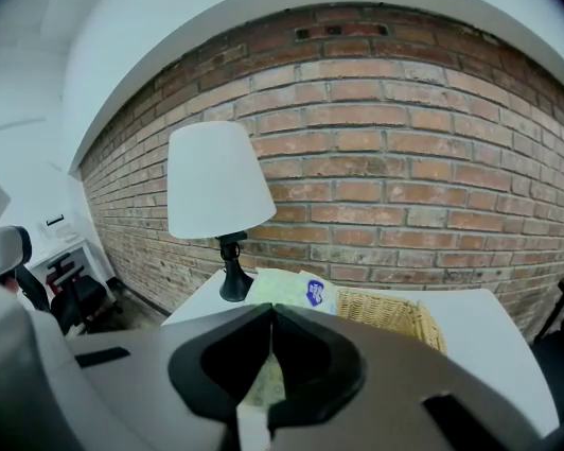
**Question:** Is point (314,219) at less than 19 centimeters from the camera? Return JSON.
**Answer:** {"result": false}

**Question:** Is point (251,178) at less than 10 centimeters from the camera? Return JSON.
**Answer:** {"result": false}

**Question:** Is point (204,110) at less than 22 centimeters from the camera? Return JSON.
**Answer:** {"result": false}

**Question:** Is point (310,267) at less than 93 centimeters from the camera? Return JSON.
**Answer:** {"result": true}

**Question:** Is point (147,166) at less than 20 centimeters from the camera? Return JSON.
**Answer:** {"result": false}

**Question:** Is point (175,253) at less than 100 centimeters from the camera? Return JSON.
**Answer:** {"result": true}

